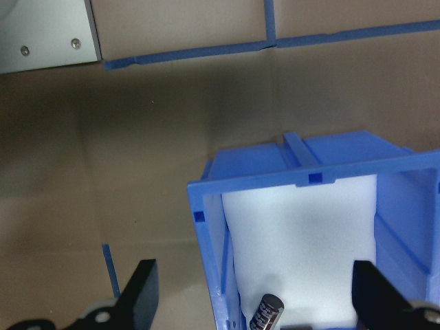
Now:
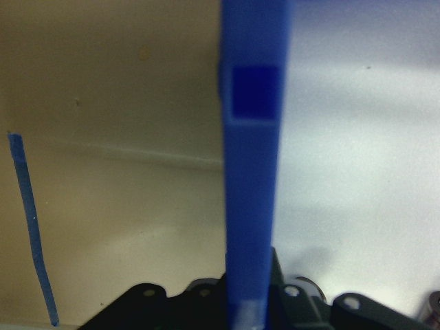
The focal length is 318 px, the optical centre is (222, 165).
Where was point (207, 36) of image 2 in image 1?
[192, 177]
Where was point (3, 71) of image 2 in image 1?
[98, 213]
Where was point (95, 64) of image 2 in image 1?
[141, 201]
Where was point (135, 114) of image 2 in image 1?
[164, 221]
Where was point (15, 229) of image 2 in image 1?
[108, 300]
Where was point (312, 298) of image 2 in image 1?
on the gripper
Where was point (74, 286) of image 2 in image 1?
out of view
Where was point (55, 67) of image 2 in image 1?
[122, 206]
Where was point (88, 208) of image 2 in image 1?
hidden
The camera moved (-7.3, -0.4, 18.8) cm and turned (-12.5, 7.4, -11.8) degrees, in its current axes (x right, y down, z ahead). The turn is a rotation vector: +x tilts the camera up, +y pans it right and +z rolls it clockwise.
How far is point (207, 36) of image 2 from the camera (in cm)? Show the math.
Same point in image 1: (192, 177)
Lens distortion: small
Without the rotation = (192, 177) rotated by (12.5, -7.4, 11.8) degrees = (154, 96)
Parallax in y = 96 − 36 = 60 px
Pixels from centre = 96 − 165 = -69 px
Depth = (focal length × move down − pixels from centre × move ahead) ÷ parallax = (318 × (-0.4) − (-69) × 18.8) ÷ 60 = (-127.2 − (-1297.2)) ÷ 60 = 1170 ÷ 60 = 19.5 cm
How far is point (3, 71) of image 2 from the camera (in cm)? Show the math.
Same point in image 1: (98, 213)
Lens distortion: small
Without the rotation = (98, 213) rotated by (12.5, -7.4, 11.8) degrees = (48, 112)
Parallax in x = 48 − 3 = 45 px
Pixels from centre = 48 − 222 = -174 px
Depth = (focal length × move right − pixels from centre × move ahead) ÷ parallax = (318 × (-7.3) − (-174) × 18.8) ÷ 45 = (-2321.4 − (-3271.2)) ÷ 45 = 949.8 ÷ 45 = 21.1 cm
